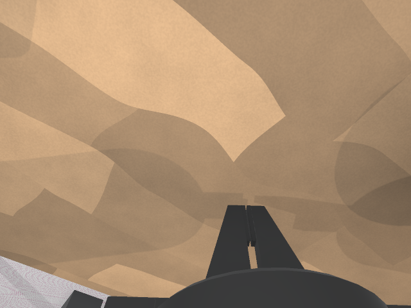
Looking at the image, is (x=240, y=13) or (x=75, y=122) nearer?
(x=240, y=13)

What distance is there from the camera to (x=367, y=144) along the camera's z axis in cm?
11.1

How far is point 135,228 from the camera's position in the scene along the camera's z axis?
147 millimetres

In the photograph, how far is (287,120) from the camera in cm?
10.6

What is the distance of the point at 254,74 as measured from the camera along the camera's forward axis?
0.097m

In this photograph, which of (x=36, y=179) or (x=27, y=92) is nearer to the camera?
(x=27, y=92)

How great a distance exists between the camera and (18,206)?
0.141m

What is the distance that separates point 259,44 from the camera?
0.298 feet

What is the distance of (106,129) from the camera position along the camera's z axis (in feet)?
0.369

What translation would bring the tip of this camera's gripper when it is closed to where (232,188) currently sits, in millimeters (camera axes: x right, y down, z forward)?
(-5, -8, 7)

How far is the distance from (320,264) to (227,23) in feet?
0.481

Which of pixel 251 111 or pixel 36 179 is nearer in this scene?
pixel 251 111

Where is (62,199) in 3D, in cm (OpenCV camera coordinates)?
(-7.6, 2.4, 13.7)

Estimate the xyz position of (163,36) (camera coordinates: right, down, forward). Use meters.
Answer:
(-0.015, -0.041, 0.091)

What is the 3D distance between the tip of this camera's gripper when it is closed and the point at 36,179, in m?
0.105

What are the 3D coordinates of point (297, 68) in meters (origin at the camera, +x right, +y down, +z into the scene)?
(0.034, -0.031, 0.095)

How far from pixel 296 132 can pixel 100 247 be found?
132 millimetres

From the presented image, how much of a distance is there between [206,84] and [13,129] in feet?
0.289

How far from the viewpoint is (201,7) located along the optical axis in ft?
0.280

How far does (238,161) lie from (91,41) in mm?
76

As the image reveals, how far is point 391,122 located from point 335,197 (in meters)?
0.043

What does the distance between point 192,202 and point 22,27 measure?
0.330ft

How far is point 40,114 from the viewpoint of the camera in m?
0.110
